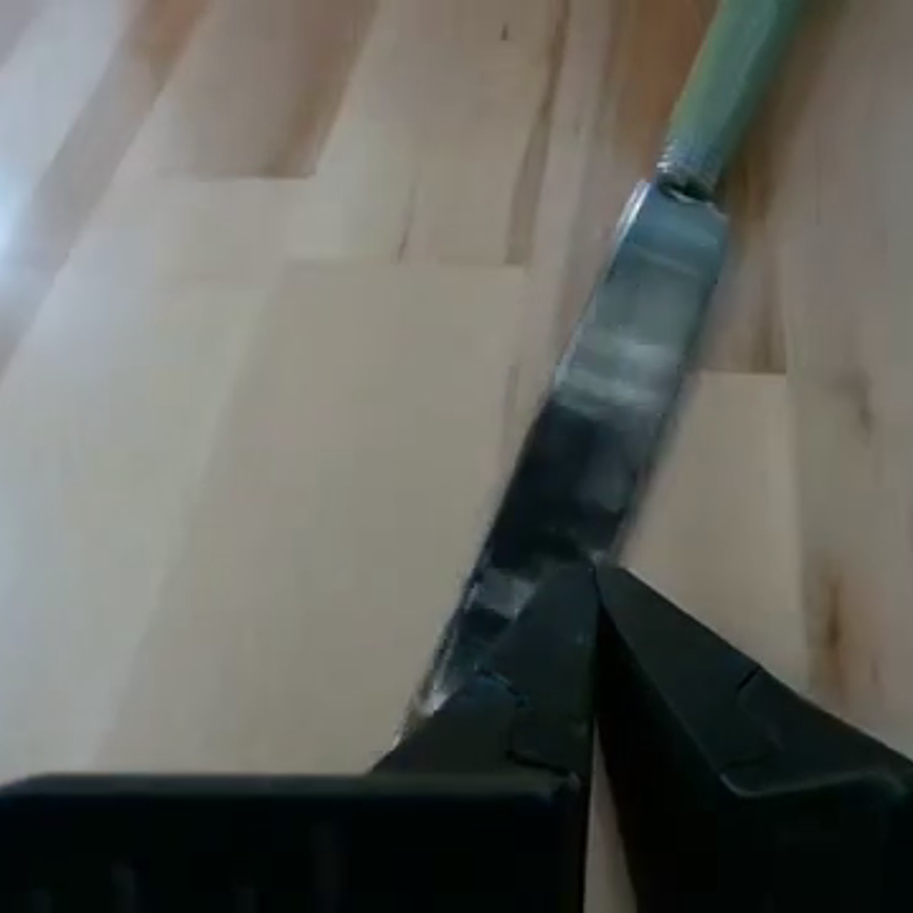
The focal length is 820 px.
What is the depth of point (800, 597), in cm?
10.9
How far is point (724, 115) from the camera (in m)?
0.155
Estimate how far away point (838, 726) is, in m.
0.064
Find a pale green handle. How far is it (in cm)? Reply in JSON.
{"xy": [726, 110], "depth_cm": 15.6}
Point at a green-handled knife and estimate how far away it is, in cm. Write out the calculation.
Pixel: (584, 465)
Endpoints: (569, 350), (678, 397)
Span in the image = sqrt((678 - 569)^2 + (397 - 350)^2) = 119 px
Real span ≈ 1.9 cm
Depth = focal length * real span / span in the image = 820 * 1.9 / 119 = 13.1 cm
